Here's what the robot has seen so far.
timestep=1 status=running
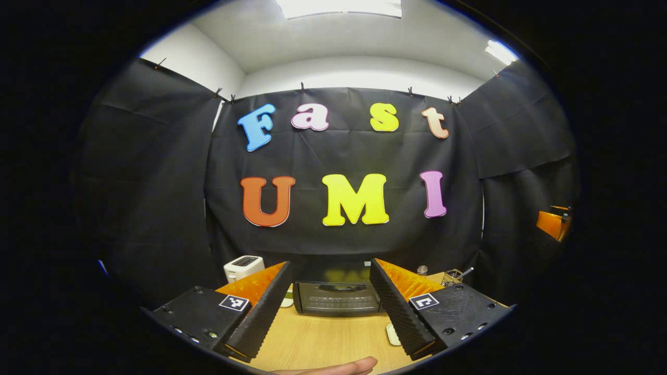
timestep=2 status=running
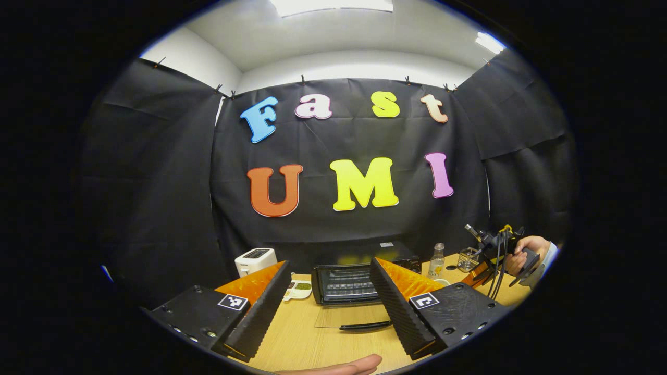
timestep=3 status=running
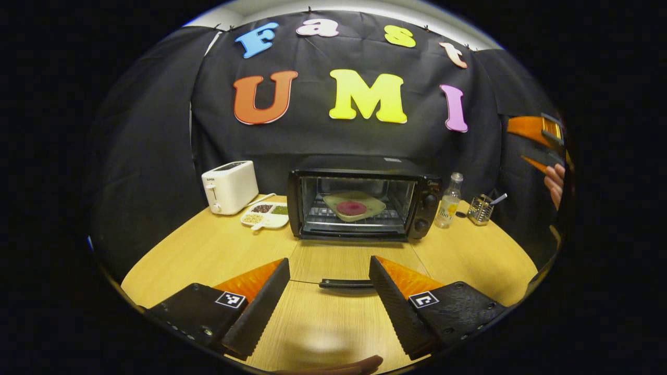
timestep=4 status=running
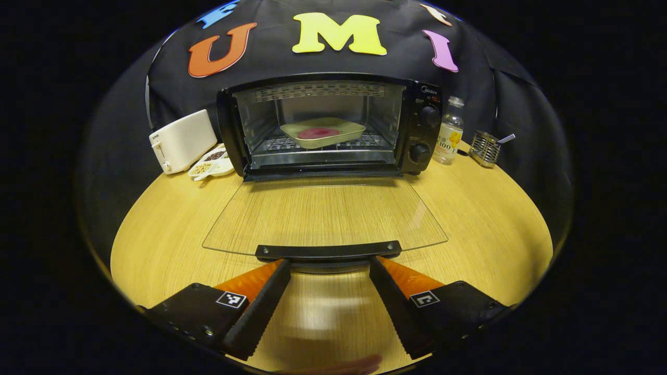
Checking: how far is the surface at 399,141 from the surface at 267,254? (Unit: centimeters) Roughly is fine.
25cm
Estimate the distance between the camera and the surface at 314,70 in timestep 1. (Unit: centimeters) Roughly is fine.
103cm
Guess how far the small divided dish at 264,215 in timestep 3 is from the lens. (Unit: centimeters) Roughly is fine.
50cm
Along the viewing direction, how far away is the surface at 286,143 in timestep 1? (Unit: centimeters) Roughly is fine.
91cm
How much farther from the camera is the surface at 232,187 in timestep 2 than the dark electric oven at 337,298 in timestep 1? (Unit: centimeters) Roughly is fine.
39cm
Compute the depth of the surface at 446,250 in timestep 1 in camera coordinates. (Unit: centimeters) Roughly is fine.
75cm
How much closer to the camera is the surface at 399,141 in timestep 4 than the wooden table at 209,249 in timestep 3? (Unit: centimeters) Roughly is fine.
8cm
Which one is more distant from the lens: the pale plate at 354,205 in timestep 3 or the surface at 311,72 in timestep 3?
The surface at 311,72 in timestep 3
